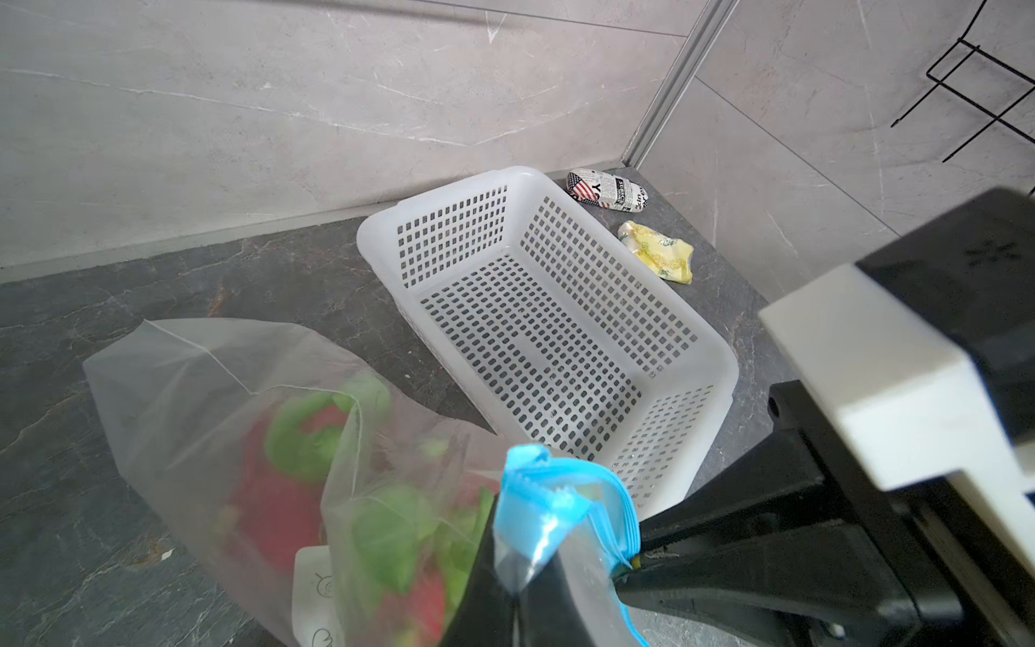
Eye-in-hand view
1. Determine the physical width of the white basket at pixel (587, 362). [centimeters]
35.5
